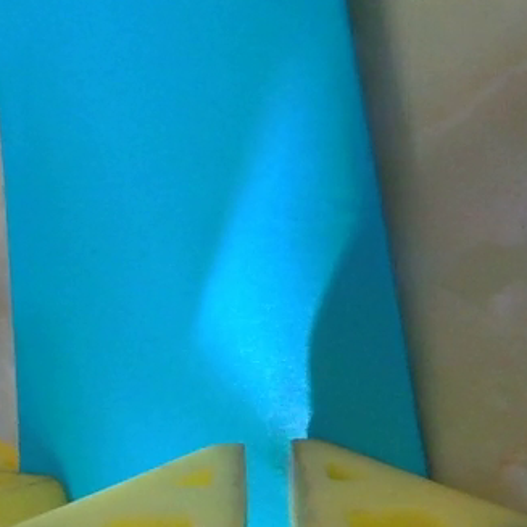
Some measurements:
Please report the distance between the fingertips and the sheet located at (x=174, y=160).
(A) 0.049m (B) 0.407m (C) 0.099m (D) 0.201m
(A) 0.049m
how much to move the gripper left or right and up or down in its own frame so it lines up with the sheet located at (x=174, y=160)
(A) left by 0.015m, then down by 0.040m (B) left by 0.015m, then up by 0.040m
(B) left by 0.015m, then up by 0.040m
